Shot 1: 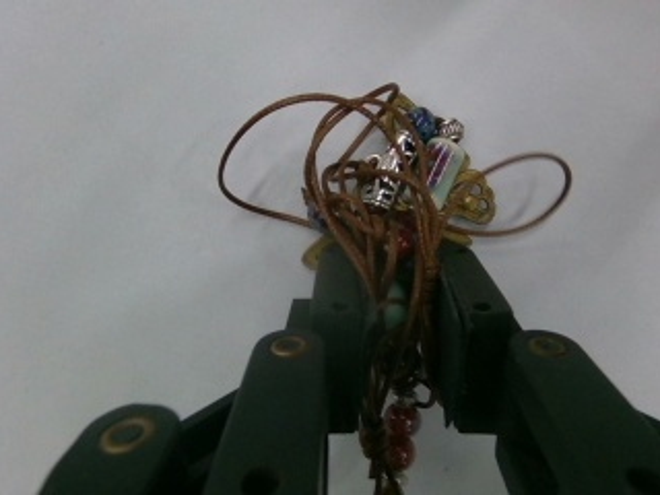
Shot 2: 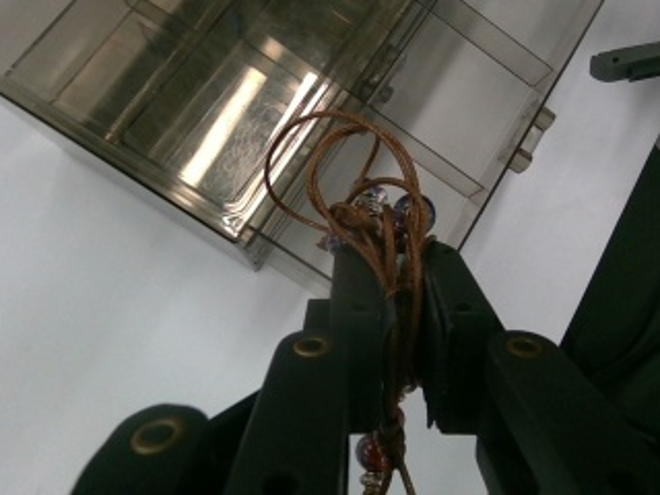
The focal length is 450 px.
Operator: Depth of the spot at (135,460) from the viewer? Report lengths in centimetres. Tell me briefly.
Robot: That's 5.4 centimetres.
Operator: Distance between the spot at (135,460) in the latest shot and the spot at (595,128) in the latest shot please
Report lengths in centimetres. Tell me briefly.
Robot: It comes to 34.0 centimetres.
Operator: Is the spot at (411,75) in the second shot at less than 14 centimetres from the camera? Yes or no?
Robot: No
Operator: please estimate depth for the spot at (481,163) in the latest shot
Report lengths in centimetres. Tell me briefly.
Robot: I'd estimate 28.9 centimetres.
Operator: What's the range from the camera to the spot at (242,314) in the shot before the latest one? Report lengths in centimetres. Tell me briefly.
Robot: The spot at (242,314) in the shot before the latest one sits about 11.3 centimetres away.
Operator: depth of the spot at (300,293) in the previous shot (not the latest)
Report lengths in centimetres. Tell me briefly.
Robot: Roughly 11.3 centimetres.
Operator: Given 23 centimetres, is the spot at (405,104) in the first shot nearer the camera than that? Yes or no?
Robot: Yes
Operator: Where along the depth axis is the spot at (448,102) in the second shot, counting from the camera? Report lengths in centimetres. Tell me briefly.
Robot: Around 29.3 centimetres.
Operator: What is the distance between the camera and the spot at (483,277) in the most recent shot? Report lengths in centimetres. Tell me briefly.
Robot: I'd say 27.8 centimetres.
